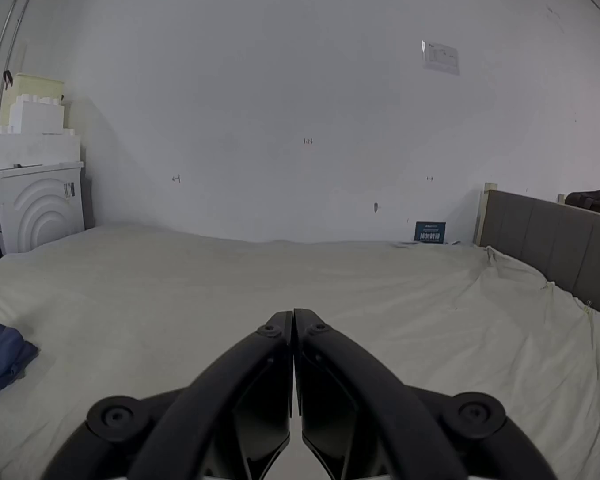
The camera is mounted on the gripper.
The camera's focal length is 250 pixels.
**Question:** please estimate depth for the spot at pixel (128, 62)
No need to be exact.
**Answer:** 92cm.

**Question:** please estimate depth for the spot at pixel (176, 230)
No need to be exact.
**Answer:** 120cm.

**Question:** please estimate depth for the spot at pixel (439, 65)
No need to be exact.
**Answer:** 92cm.

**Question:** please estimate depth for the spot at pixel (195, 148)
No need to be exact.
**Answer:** 108cm.

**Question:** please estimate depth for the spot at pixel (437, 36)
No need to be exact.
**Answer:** 87cm.

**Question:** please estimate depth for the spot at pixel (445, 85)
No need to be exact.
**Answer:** 96cm.

